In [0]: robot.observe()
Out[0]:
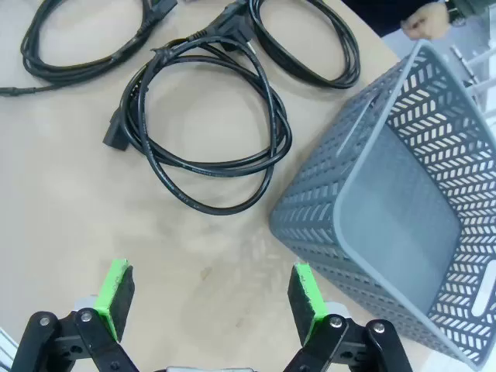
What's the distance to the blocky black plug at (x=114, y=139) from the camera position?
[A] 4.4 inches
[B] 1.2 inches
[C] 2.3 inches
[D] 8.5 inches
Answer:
D
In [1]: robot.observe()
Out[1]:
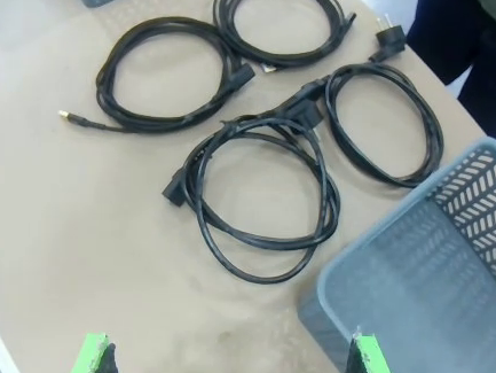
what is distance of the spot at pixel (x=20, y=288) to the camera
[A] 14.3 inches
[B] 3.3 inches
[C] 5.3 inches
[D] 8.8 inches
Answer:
A
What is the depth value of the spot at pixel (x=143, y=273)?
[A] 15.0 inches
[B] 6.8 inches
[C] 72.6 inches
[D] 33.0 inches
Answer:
A
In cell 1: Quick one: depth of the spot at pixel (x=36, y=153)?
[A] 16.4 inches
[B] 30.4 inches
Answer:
A
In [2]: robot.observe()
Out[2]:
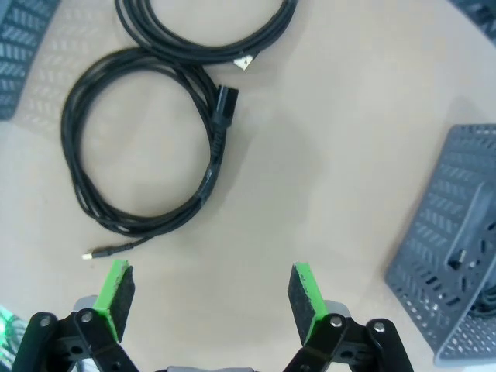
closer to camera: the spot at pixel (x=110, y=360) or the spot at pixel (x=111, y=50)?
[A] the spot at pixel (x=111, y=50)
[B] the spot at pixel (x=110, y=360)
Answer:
B
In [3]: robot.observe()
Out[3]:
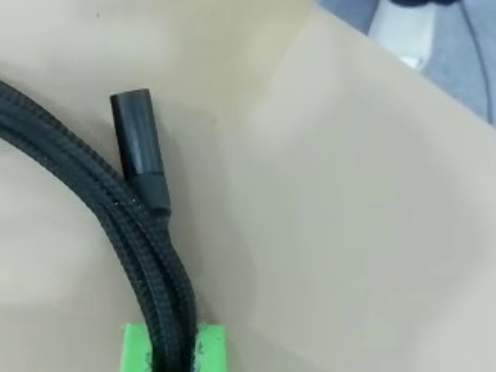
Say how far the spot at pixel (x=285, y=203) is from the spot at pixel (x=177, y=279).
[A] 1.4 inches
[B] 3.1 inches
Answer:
A
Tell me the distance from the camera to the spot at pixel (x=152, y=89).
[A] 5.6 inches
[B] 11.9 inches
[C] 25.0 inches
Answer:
A
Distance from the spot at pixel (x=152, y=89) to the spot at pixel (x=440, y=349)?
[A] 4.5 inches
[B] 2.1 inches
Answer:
A
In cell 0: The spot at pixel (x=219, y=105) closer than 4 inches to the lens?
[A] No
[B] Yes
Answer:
A
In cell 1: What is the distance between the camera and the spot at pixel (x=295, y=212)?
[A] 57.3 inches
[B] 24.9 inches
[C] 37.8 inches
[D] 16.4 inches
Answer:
D
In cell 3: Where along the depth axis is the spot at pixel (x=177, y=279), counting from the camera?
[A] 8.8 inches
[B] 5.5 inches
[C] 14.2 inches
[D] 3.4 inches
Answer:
B
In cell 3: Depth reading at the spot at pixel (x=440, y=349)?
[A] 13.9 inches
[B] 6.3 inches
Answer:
B
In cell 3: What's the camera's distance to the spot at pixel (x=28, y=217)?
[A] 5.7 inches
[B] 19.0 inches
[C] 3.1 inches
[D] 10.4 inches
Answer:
A
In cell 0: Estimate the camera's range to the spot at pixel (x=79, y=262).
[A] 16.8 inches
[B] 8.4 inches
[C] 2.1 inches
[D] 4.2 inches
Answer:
B
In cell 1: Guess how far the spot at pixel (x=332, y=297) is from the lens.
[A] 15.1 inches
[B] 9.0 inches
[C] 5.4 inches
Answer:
A
